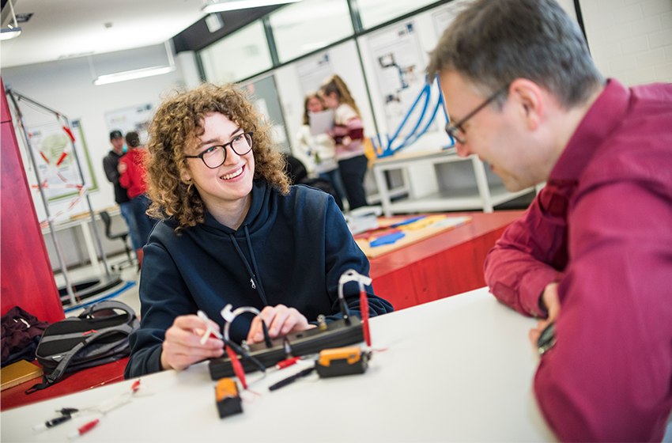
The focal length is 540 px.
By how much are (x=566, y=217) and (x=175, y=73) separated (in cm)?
1010

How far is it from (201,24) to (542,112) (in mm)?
9544

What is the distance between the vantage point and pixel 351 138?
5379 millimetres

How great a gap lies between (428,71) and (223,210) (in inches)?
35.0

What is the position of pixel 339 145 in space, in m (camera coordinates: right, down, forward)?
(0.04, -0.78, 5.48)

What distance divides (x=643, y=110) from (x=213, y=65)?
388 inches

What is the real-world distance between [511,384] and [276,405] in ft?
1.21

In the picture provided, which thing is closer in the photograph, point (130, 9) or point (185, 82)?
point (130, 9)

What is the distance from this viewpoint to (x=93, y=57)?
9180 millimetres

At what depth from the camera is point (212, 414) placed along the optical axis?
89cm

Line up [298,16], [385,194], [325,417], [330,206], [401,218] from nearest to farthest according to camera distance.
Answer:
1. [325,417]
2. [330,206]
3. [401,218]
4. [385,194]
5. [298,16]

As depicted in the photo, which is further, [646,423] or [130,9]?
[130,9]

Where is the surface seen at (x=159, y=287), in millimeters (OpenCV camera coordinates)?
(-472, 176, 1434)

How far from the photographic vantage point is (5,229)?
8.57 ft

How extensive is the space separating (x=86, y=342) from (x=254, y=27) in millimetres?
7369

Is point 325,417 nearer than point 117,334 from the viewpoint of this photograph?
Yes

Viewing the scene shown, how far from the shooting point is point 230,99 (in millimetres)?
1565

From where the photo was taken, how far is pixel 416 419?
747 mm

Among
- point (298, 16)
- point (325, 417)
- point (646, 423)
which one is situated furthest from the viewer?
point (298, 16)

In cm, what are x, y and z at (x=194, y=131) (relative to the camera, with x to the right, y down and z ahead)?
(-39, -25, 149)

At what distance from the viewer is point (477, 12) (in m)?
0.75

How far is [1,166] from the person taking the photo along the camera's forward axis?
2.62 m

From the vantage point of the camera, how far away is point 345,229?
154cm
